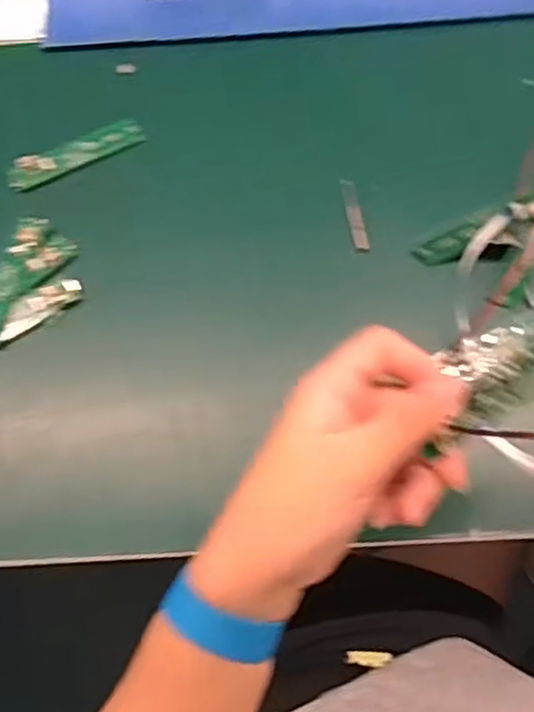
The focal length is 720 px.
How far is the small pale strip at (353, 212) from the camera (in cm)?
45.1
